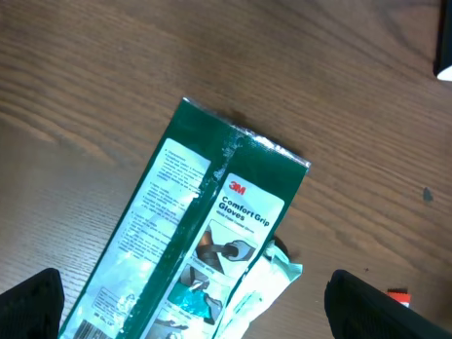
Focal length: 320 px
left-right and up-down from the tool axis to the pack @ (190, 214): left by 0.001 meters, down by 0.093 meters
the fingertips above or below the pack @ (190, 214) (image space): below
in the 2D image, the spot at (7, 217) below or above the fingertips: above
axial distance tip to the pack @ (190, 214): 0.183 meters
